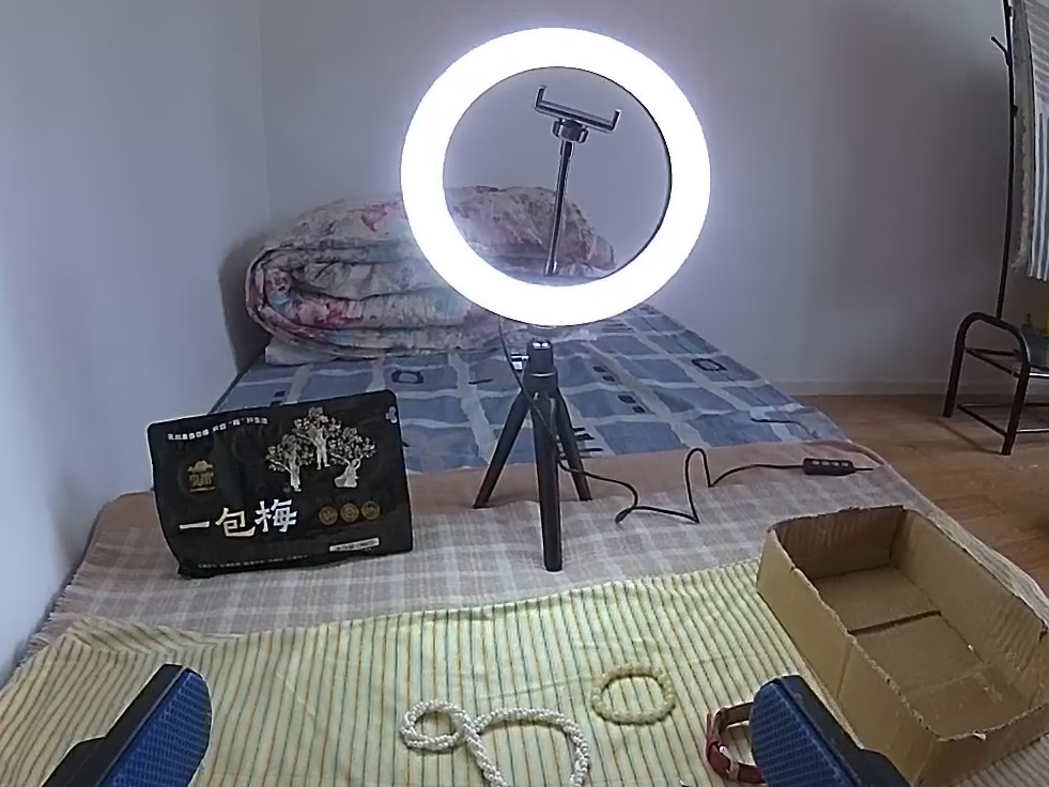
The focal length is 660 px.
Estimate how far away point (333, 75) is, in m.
1.452
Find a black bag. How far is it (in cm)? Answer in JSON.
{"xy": [295, 482], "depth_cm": 58.6}
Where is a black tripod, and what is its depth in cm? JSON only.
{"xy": [538, 400], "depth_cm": 59.9}
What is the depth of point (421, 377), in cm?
115.9
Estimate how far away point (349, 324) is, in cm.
126.3
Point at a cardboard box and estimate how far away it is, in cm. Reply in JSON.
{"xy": [937, 665], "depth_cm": 41.2}
